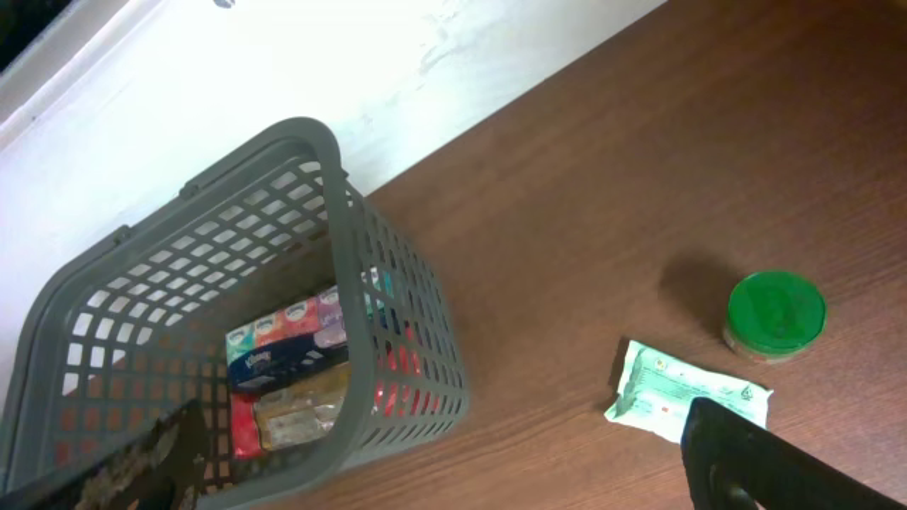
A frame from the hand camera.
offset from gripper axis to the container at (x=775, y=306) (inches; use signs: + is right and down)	[10.3, 4.7]
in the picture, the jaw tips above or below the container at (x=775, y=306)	below
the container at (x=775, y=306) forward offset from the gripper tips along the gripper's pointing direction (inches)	9.7
